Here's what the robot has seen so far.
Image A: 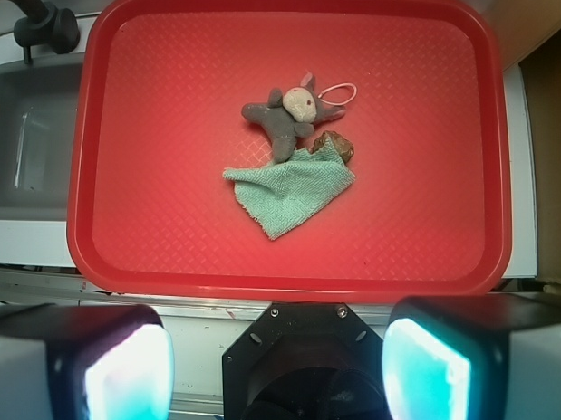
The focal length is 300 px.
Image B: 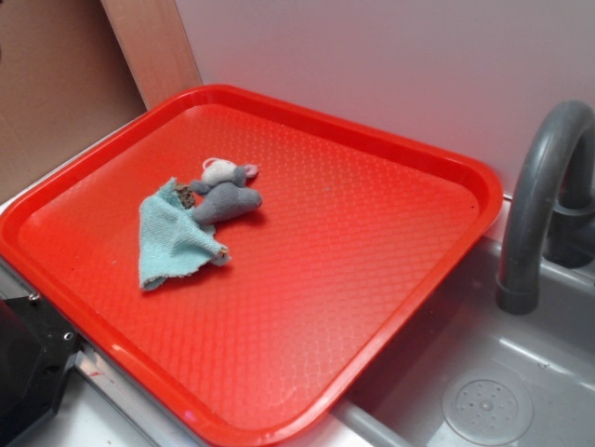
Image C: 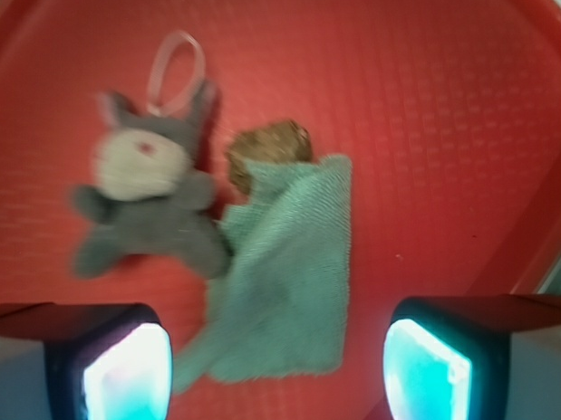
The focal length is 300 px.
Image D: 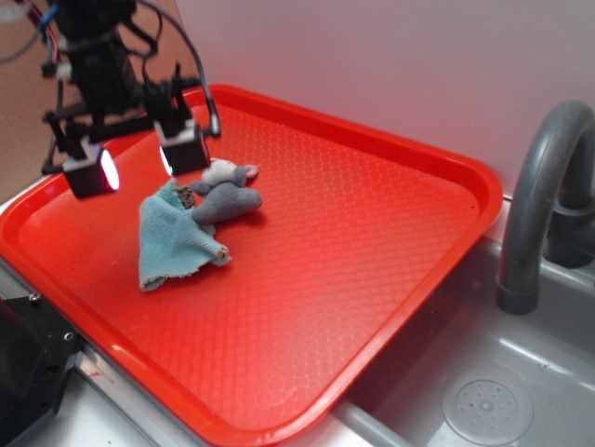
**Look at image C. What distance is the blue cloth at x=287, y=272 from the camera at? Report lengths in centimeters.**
12.7 centimetres.

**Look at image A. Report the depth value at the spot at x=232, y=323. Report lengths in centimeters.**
27.0 centimetres.

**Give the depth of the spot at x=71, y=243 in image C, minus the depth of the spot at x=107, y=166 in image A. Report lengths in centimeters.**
-14.7 centimetres.

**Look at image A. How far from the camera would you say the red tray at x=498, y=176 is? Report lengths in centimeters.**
27.4 centimetres.

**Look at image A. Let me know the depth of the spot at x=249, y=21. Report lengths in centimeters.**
29.7 centimetres.

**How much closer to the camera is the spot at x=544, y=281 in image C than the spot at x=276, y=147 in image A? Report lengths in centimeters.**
12.8 centimetres.

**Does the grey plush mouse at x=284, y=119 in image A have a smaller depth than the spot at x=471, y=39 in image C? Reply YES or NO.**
NO.

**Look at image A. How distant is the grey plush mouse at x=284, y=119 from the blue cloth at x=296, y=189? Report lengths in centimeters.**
6.2 centimetres.

